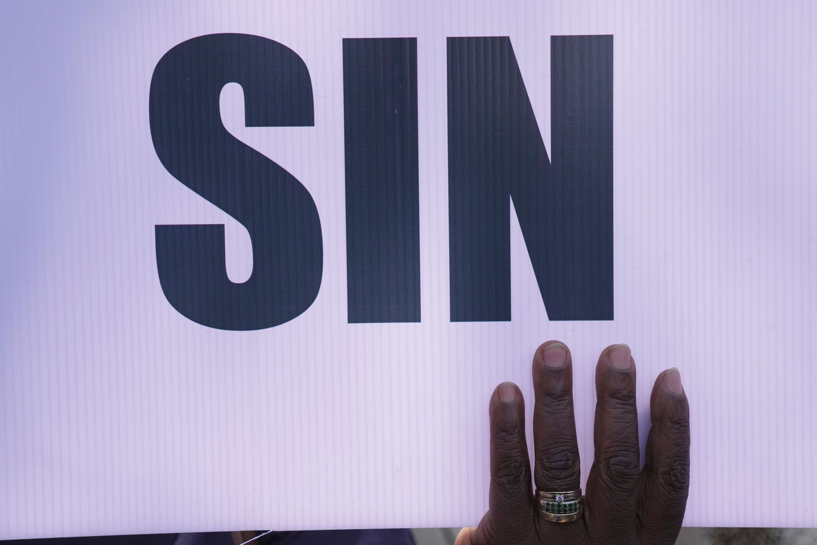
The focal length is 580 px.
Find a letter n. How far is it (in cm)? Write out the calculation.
Location: (530, 179)
Endpoints: (506, 39), (552, 320)
Apparent size = sqrt((552 - 506)^2 + (320 - 39)^2) = 285 px
True size ≈ 12.3 cm
Depth = focal length * true size / apparent size = 580 * 12.3 / 285 = 25.0 cm
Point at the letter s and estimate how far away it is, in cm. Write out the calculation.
Location: (235, 183)
Endpoints: (221, 34), (251, 329)
Apparent size = sqrt((251 - 221)^2 + (329 - 34)^2) = 297 px
True size ≈ 12.8 cm
Depth = focal length * true size / apparent size = 580 * 12.8 / 297 = 25.0 cm
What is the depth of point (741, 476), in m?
0.253
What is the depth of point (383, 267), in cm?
25.0
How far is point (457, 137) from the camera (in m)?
0.247
